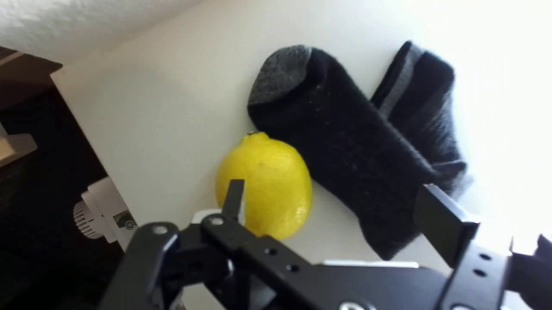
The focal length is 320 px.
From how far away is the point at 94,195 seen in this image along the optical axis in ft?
1.343

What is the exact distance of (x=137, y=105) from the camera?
0.233m

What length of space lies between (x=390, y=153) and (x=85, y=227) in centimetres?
41.4

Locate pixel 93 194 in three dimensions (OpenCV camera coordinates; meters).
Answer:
(-0.237, 0.049, 0.409)

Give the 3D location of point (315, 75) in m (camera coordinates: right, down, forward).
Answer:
(0.027, -0.056, 0.219)

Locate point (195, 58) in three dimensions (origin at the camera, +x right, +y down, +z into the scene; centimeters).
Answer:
(-5.9, -7.1, 23.0)

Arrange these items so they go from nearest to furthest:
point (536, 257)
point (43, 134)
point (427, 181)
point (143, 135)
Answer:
point (536, 257) → point (427, 181) → point (143, 135) → point (43, 134)

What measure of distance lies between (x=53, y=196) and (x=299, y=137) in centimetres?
104.3

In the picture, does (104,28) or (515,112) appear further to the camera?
(515,112)

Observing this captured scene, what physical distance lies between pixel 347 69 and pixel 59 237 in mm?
1100

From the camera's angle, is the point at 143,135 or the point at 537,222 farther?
the point at 537,222

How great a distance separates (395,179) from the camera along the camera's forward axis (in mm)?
215

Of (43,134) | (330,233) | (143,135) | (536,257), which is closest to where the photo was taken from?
(536,257)

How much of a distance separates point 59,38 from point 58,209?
3.255ft

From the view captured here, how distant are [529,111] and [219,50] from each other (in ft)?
0.824

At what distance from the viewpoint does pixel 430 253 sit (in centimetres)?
26.7

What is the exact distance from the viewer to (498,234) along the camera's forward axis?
0.111m

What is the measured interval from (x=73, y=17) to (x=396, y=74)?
212mm

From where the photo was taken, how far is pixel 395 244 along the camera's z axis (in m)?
0.226

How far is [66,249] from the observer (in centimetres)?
100.0

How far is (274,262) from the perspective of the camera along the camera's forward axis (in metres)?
0.086

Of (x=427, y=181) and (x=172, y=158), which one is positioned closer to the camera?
(x=427, y=181)

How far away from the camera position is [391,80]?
23.5 cm
